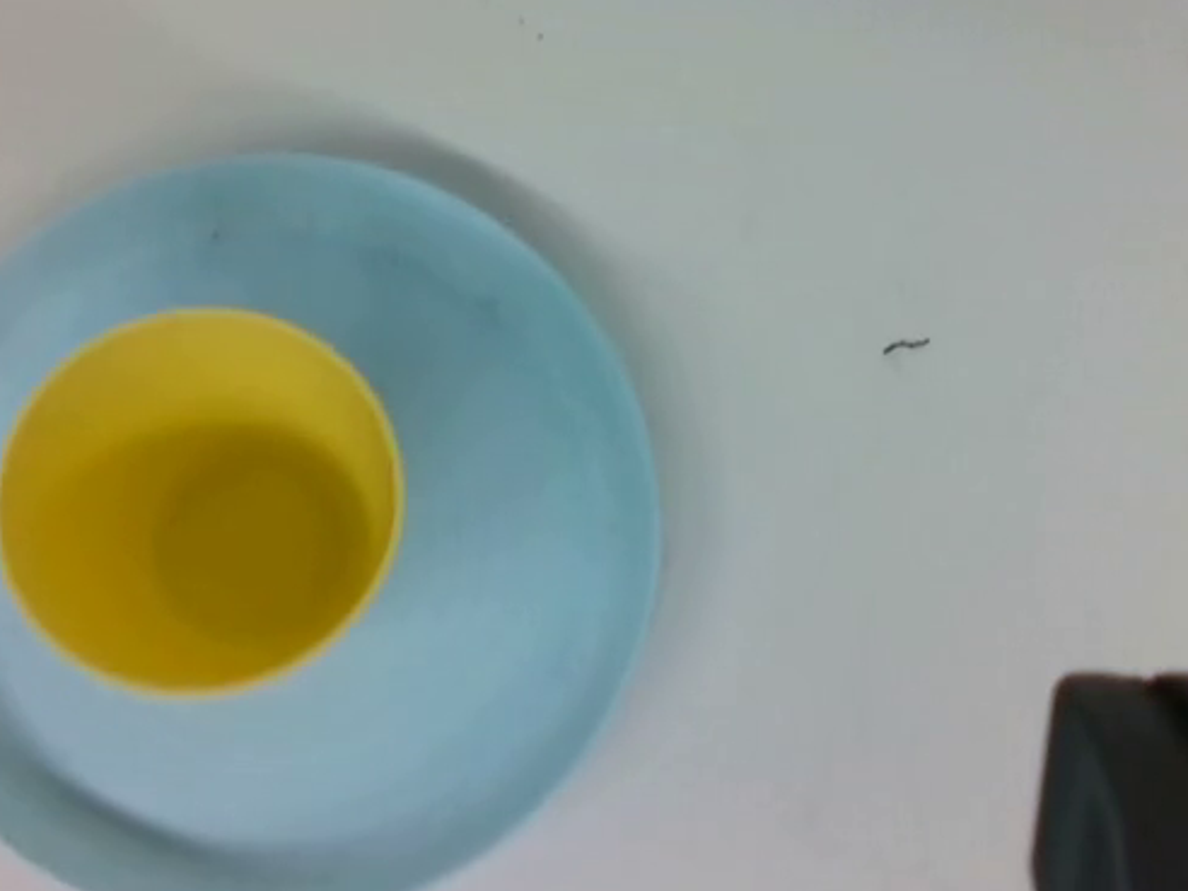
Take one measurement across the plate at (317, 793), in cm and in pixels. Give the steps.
Actual span ≈ 19.0 cm
Edges: (51, 226), (471, 857)
Span in pixels = √((471 − 51)² + (857 − 226)²) = 758 px
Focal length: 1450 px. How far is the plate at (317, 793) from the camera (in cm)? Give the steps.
Distance from the camera = focal length × actual span / span in pixels = 1450 × 19.0 / 758 = 36.3 cm
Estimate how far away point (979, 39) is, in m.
0.417
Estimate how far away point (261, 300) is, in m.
0.382
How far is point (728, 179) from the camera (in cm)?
40.4
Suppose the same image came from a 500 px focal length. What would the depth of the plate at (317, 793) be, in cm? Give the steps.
Distance from the camera = focal length × actual span / span in pixels = 500 × 19.0 / 758 = 12.5 cm
